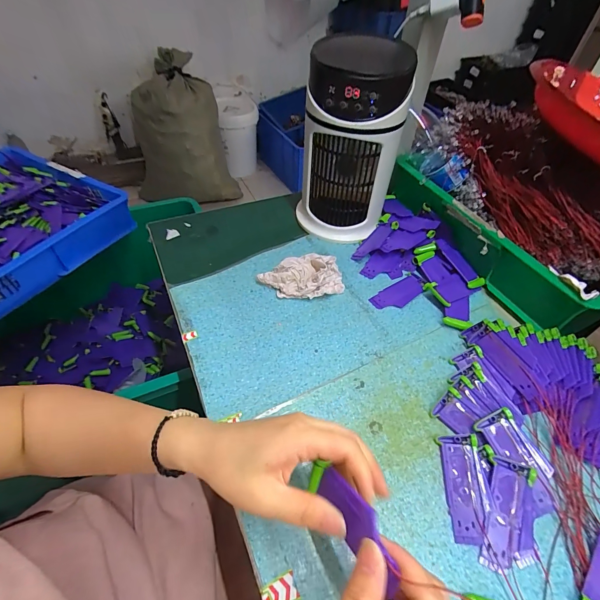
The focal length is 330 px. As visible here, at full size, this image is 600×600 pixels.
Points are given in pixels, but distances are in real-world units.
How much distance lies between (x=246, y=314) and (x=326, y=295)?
11.0cm

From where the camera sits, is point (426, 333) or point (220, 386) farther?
point (426, 333)

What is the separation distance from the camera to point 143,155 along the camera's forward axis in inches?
71.93

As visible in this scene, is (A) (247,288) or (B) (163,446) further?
(A) (247,288)

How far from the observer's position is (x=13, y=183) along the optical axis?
26.88 inches

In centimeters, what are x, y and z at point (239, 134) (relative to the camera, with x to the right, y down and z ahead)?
(-34.8, -96.2, 196.2)

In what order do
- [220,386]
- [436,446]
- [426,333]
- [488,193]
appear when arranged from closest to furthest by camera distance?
[436,446], [220,386], [426,333], [488,193]

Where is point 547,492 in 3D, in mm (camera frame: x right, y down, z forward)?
(225, 174, 287)

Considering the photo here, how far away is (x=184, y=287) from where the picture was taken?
452 millimetres

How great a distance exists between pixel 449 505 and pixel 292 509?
0.17 m

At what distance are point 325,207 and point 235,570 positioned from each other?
521 millimetres

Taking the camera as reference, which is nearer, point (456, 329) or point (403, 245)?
point (456, 329)

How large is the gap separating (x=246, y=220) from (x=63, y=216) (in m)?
0.38

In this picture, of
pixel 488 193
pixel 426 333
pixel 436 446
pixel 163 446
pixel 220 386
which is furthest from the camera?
pixel 488 193

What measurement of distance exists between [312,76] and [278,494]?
437 mm

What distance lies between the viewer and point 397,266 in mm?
489

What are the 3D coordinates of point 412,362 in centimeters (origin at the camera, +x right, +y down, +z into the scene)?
(13.4, 7.5, 38.6)

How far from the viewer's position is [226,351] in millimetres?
389

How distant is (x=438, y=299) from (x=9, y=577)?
1.567 feet

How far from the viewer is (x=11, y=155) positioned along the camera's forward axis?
2.451ft

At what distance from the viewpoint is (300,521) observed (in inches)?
8.13

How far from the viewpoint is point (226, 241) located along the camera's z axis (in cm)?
52.5

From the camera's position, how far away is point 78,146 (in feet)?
6.20
